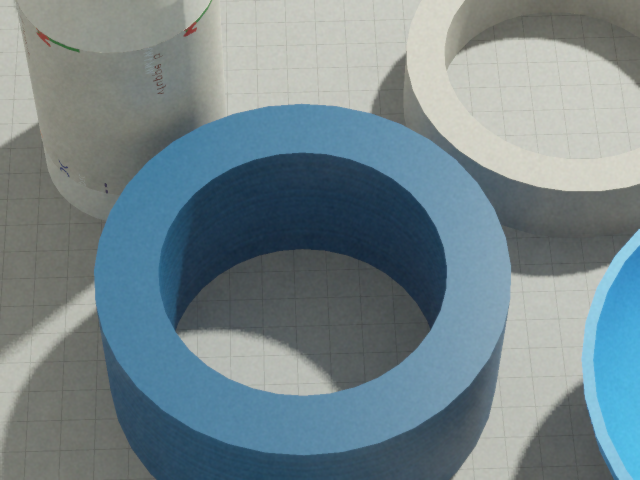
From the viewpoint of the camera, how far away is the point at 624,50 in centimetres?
61.6

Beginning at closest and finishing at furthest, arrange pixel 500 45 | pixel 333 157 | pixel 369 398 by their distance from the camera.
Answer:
pixel 369 398 < pixel 333 157 < pixel 500 45

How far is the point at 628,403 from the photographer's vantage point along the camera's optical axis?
1.726 feet

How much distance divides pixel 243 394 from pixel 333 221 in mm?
84

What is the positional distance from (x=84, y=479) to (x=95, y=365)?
3.6 cm

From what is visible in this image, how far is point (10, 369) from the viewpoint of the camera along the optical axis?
0.550m

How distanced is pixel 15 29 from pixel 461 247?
0.183 m

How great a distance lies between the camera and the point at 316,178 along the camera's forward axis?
0.543 metres

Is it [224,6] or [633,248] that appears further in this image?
[224,6]

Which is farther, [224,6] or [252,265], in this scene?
[224,6]

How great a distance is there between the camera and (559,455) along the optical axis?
0.536m

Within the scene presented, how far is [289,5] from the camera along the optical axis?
0.626 meters

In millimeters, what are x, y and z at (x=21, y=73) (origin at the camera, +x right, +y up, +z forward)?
(-93, 52, 610)

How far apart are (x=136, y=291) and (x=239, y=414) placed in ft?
0.150

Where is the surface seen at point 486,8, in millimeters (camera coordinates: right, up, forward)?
(52, 73, 611)

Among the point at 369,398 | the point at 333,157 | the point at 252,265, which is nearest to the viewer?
the point at 369,398

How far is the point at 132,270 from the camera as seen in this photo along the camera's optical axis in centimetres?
51.2

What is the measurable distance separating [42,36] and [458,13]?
5.56 inches

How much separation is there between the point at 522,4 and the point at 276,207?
0.120 metres

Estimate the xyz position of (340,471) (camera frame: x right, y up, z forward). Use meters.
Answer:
(0.005, -0.058, 0.491)

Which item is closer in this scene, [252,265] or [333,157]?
[333,157]

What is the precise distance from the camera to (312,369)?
0.551 meters

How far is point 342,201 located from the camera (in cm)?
55.0
